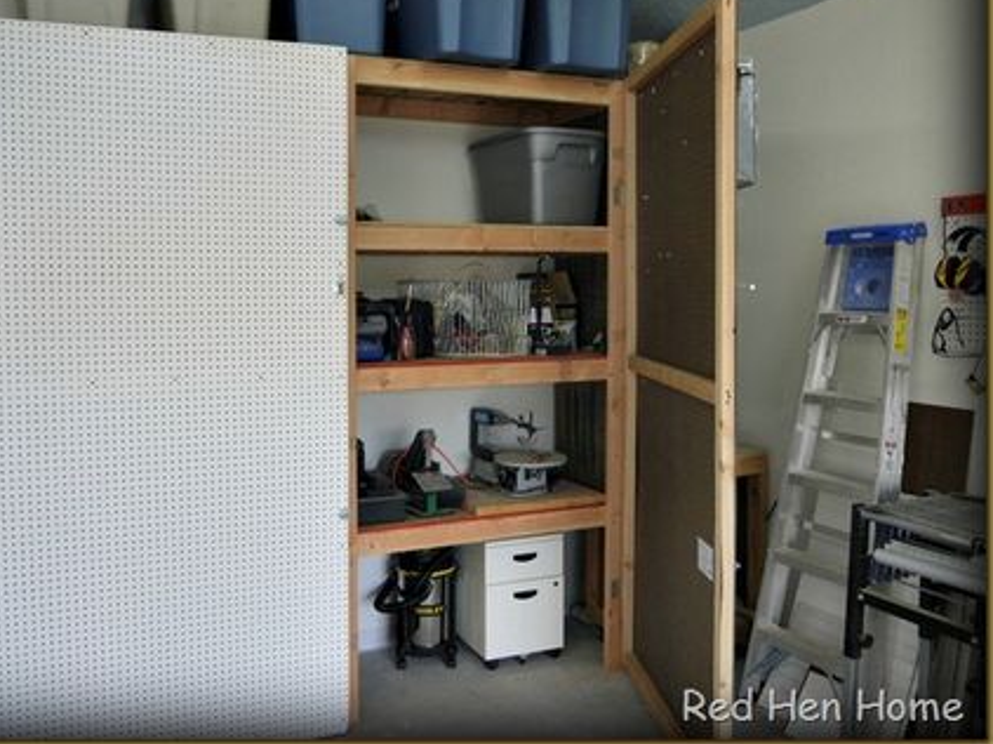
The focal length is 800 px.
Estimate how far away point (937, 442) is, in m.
2.33
